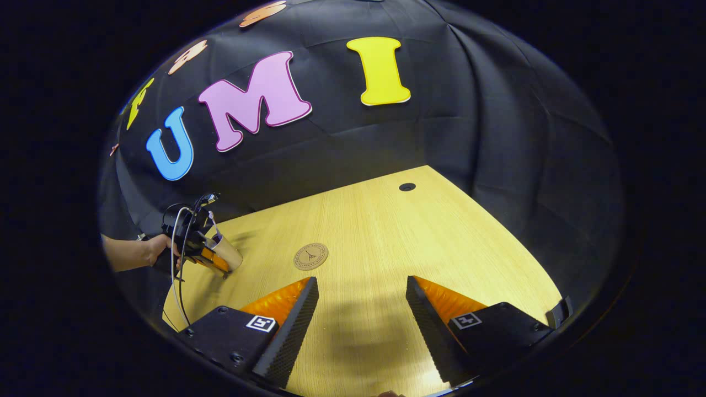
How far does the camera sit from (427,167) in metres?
0.630

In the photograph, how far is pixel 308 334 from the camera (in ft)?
0.670

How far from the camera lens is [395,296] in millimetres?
244

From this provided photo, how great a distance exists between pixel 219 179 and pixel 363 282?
0.673m

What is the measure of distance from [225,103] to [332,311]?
0.705 m

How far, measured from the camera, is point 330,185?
0.658 metres

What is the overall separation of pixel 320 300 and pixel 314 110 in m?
0.560

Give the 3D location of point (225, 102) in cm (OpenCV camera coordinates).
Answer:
(-42.2, -37.9, 37.1)

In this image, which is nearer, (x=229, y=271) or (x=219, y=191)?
(x=229, y=271)

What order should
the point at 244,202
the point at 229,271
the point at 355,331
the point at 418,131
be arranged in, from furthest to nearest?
the point at 244,202 → the point at 418,131 → the point at 229,271 → the point at 355,331

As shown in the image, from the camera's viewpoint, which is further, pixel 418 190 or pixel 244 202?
pixel 244 202

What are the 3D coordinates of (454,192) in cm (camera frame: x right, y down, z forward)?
(28.7, -3.8, 44.7)

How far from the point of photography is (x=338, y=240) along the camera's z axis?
407mm

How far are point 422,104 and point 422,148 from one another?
18.4cm

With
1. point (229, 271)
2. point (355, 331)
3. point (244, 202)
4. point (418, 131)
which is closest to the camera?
point (355, 331)

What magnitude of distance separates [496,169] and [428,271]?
51.4cm

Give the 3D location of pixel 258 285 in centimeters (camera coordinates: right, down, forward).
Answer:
(-21.6, 21.0, 32.0)

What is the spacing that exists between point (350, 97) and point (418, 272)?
0.548 meters

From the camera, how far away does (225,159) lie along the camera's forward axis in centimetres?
50.9

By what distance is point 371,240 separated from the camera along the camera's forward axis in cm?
37.9

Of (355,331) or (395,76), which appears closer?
(355,331)

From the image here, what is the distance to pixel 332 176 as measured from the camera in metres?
0.633

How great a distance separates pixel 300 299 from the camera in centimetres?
10.4
